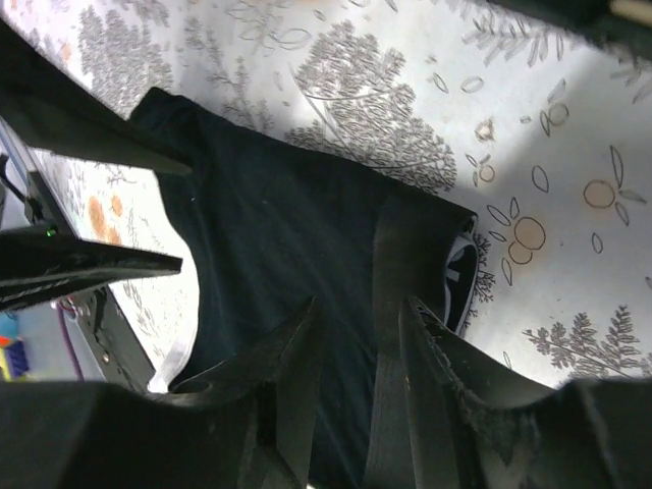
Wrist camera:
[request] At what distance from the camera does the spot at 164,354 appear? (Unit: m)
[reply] 0.380m
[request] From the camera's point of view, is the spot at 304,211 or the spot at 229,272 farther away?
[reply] The spot at 229,272
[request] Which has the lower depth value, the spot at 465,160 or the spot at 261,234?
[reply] The spot at 465,160
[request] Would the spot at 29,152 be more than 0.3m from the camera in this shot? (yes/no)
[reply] Yes
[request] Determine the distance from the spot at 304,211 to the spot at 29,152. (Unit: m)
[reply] 0.502m
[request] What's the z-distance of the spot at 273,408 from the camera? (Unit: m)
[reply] 0.068m
